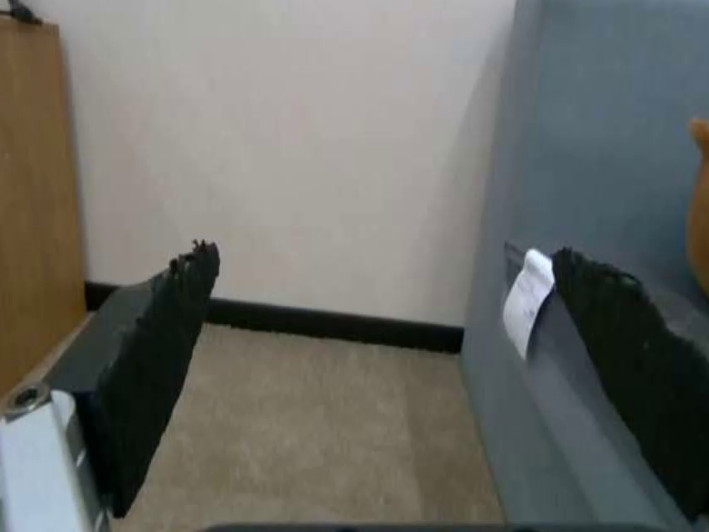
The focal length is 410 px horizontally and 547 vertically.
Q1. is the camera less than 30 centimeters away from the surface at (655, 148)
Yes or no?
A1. no

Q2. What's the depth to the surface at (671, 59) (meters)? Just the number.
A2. 0.630

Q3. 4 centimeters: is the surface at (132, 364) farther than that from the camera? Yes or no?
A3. yes

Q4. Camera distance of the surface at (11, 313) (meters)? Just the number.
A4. 0.666

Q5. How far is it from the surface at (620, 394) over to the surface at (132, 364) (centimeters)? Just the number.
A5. 11.0

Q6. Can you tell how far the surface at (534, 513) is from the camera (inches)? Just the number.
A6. 19.3

